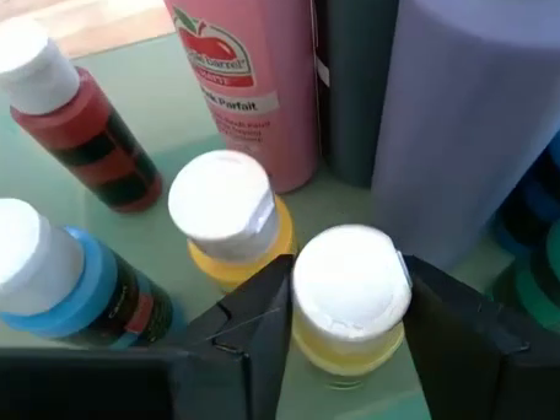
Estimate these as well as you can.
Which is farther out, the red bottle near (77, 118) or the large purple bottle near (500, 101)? The red bottle
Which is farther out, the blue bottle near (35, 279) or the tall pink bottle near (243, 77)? The tall pink bottle
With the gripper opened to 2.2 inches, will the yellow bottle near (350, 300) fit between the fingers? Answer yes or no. Yes
